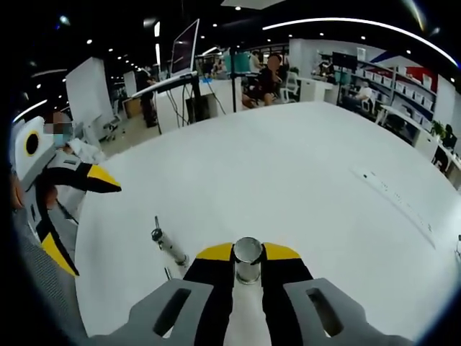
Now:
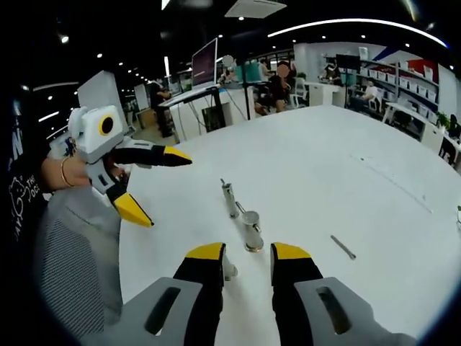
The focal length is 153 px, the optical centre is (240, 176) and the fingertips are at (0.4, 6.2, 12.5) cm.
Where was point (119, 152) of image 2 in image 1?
[50, 172]
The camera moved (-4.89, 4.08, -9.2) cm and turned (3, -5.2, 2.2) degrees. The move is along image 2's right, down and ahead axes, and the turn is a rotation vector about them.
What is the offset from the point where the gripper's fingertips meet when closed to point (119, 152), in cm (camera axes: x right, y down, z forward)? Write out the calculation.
Same point in image 1: (50, 172)
Lens distortion: too large to triangulate
Depth by eye ≈ 17.7 cm
Right of the camera ≈ -18.5 cm
Down from the camera ≈ -3.6 cm
Offset = (right, down, depth) - fingertips = (-18.5, -3.6, 17.7) - (0.4, 6.2, 12.5) = (-18.9, -9.8, 5.2) cm
Between the fingers? no
